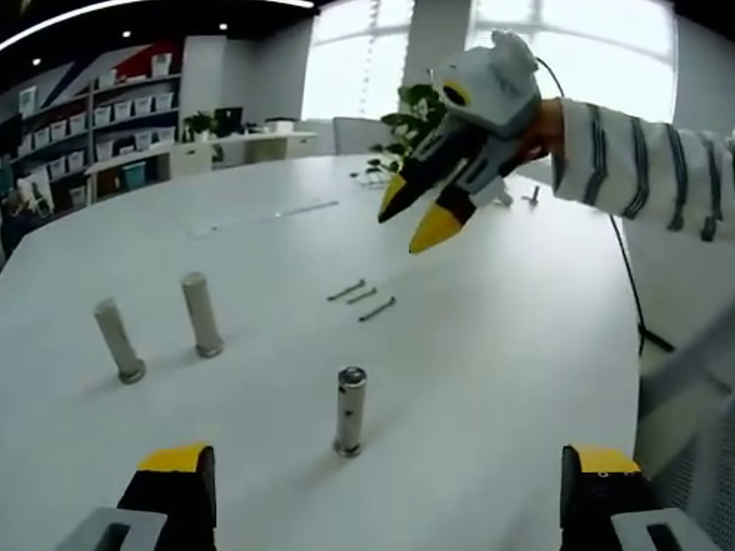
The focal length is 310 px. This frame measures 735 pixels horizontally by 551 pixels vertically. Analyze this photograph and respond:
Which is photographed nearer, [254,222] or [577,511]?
[577,511]

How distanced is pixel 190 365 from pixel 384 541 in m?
0.187

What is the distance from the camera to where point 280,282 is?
0.330m

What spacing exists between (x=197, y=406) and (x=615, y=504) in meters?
0.229

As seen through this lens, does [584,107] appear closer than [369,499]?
No

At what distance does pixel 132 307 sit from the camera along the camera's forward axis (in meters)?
0.265

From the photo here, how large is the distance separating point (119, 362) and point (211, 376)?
0.078m

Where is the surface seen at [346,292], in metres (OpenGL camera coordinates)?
(-0.022, -0.017, -0.320)

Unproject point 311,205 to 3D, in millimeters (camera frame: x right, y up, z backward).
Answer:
(-106, 136, -589)

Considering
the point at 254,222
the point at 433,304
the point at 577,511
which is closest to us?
the point at 577,511

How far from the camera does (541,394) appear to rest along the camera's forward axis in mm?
213

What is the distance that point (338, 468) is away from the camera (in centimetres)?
15.4

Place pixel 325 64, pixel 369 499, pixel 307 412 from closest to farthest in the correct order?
1. pixel 369 499
2. pixel 307 412
3. pixel 325 64

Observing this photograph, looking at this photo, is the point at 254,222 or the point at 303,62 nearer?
the point at 254,222

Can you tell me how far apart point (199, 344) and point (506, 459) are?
23.7cm

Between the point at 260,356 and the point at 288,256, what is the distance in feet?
0.586

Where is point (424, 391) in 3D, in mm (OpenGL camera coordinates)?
(41, -83, -213)

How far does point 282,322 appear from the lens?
0.270 metres

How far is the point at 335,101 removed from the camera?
11.496 feet

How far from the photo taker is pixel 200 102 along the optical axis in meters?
3.992

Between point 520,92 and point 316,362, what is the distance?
10.13 inches

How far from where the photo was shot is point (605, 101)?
1543 mm

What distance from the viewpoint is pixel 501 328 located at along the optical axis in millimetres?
291
